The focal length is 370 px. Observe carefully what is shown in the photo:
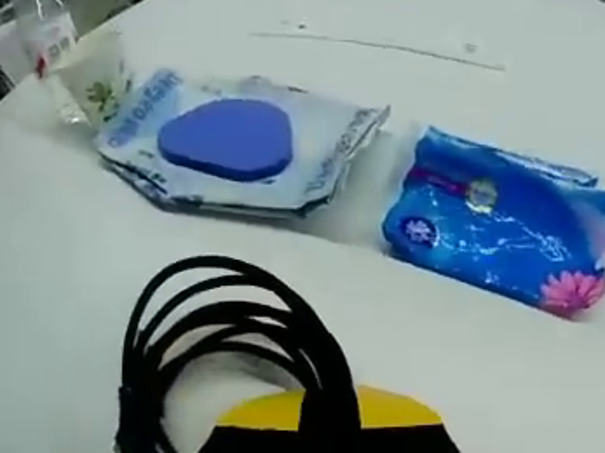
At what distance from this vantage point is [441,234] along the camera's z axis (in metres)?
0.185

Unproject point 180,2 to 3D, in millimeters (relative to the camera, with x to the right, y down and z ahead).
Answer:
(-240, -431, 587)

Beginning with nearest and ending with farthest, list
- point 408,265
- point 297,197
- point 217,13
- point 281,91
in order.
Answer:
1. point 408,265
2. point 297,197
3. point 281,91
4. point 217,13

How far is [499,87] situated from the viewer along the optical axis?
280 millimetres

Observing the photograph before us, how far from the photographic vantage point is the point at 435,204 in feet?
0.634

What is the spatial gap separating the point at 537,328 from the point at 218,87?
0.293m

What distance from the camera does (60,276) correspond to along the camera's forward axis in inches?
8.14

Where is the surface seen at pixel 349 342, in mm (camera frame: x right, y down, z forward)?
(21, 53, 162)

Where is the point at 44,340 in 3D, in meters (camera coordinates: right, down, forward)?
(-0.159, 0.070, 0.177)

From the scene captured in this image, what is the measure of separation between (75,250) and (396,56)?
1.075 ft

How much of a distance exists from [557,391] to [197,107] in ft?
1.009

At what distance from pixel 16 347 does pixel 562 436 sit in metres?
0.307

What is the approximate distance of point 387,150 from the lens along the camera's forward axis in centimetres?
24.0

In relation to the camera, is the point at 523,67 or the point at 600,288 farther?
the point at 523,67

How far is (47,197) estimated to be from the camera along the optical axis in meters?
0.262

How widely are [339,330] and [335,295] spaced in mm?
19

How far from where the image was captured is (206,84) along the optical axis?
11.92 inches

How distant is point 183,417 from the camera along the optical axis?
0.480 ft

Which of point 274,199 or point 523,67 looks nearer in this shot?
point 274,199

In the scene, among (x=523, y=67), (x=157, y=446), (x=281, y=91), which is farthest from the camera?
(x=523, y=67)

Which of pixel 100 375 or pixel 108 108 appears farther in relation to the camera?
pixel 108 108

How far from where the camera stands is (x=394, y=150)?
0.239 metres

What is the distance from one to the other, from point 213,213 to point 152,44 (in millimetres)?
373
